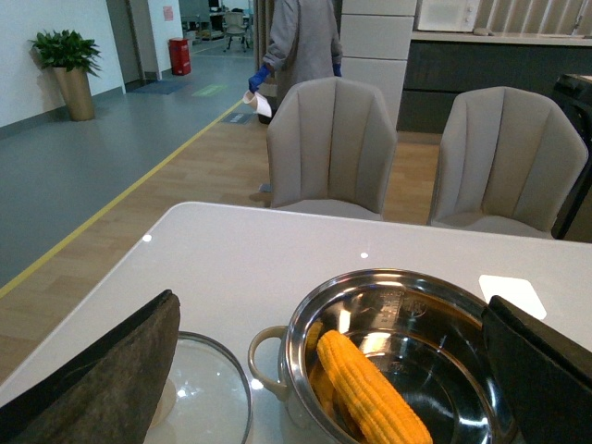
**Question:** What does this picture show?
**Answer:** A metal pot with a yellow ear of corn inside sits on a white table beside a glass lid, with two chairs and a person in a grey coat behind it.

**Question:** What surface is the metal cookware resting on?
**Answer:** It is resting on a white tabletop.

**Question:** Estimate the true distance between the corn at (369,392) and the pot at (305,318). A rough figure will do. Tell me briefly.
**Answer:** Best guess: 0.10 meters.

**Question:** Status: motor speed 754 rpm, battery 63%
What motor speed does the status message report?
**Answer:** 754 rpm

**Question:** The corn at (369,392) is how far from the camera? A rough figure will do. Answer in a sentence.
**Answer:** It's roughly 0.33 meters from the lens.

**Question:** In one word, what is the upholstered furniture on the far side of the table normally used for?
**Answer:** Sitting

